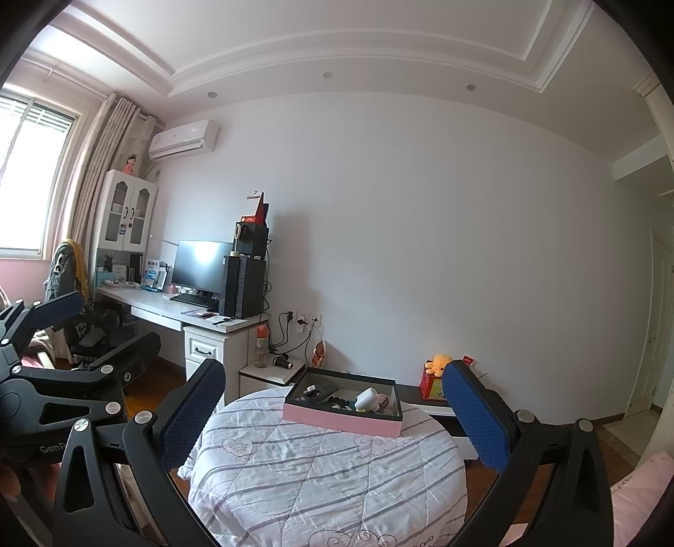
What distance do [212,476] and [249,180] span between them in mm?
1961

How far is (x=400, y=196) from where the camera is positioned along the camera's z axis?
64.12 inches

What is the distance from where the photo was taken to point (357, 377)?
76.8cm

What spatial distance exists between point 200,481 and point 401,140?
2.062m

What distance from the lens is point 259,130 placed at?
72.09 inches

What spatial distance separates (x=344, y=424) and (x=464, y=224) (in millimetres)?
1524

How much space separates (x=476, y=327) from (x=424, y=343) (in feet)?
1.249

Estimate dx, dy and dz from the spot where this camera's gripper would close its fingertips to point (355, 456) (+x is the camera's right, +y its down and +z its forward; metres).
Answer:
(0.047, 0.304, 0.316)

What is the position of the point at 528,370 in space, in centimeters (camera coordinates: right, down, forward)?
(144.2, 60.8, 143.3)

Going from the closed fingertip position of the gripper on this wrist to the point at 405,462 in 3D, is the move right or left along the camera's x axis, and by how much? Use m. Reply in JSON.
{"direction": "right", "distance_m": 0.147}

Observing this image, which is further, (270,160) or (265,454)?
(270,160)

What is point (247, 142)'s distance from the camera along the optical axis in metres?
1.848

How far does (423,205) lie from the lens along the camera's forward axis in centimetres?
160.1

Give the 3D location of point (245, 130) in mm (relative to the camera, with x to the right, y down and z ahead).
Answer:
(-740, -1365, 1856)

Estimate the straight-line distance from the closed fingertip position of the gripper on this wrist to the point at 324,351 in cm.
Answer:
162.1

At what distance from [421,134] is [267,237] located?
4.432 feet

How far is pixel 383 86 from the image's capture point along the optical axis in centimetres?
154.7

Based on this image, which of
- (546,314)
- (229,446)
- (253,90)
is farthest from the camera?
(253,90)

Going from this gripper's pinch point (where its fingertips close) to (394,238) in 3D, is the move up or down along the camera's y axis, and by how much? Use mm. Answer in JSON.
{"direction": "up", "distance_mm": 360}

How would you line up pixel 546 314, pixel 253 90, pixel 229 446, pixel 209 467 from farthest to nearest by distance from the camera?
pixel 253 90, pixel 546 314, pixel 229 446, pixel 209 467

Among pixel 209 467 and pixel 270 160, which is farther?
pixel 270 160

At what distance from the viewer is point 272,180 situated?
5.898 feet

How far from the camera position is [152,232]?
80.45 inches

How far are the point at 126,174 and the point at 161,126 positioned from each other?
0.923 m

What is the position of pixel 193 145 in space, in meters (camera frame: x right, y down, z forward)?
(-1.223, -1.268, 1.812)

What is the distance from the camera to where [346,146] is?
169.8cm
